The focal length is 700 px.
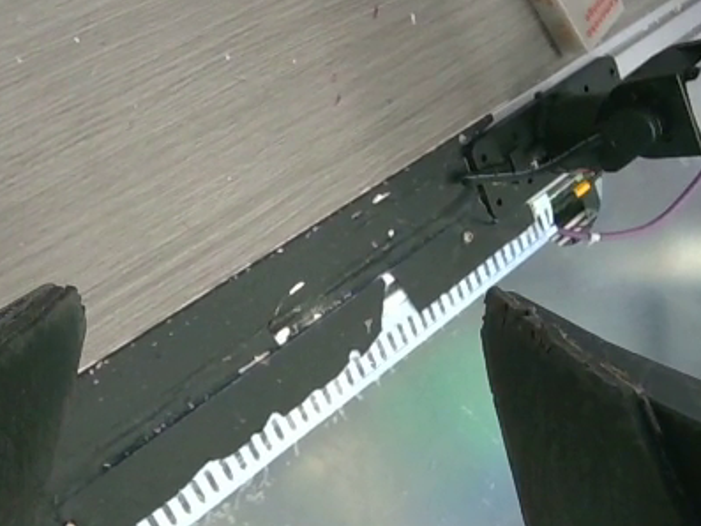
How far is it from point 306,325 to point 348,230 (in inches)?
2.93

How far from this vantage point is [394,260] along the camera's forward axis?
52.7 centimetres

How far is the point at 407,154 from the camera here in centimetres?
52.3

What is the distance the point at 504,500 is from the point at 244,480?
257 millimetres

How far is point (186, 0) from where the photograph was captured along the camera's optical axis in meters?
0.412

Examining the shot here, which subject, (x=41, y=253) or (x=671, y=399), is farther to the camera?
(x=41, y=253)

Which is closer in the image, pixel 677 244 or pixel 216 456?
pixel 216 456

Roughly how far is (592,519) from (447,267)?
1.493ft

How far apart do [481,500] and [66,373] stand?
0.524 meters

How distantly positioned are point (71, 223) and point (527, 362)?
1.071ft

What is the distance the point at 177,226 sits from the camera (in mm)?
425

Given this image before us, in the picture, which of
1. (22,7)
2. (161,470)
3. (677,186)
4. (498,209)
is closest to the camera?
(22,7)

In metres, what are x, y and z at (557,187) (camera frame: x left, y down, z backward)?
(-0.181, -0.067, -0.623)

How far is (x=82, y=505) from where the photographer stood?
407 millimetres

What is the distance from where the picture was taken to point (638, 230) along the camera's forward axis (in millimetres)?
694

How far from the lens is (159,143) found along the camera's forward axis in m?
0.413

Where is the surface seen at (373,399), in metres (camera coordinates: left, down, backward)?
(-0.016, 0.101, -0.525)

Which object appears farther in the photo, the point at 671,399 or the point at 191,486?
the point at 191,486

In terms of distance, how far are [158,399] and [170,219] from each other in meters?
0.112

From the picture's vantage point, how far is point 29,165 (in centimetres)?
37.1

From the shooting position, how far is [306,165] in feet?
1.556

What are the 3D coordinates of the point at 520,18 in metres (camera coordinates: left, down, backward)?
(-0.141, -0.205, -0.577)

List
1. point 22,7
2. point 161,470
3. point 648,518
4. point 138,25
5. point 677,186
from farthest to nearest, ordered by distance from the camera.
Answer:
point 677,186 > point 161,470 > point 138,25 > point 22,7 > point 648,518
